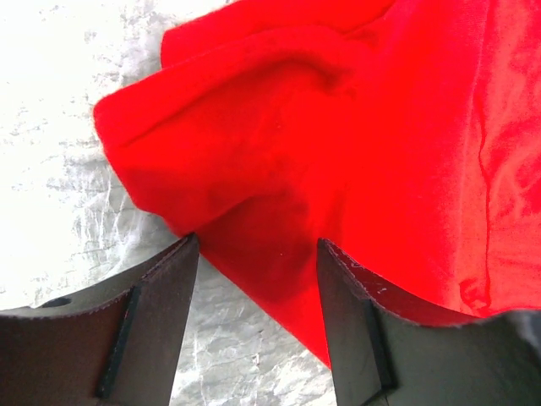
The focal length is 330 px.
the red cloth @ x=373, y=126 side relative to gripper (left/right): right
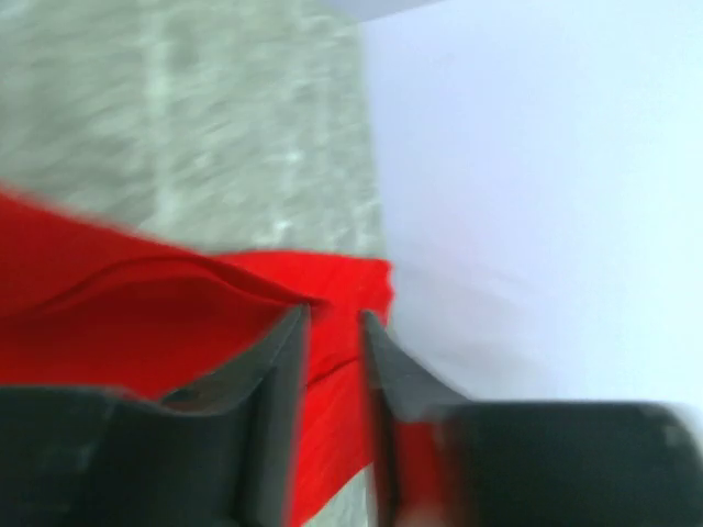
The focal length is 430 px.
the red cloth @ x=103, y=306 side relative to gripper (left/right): left
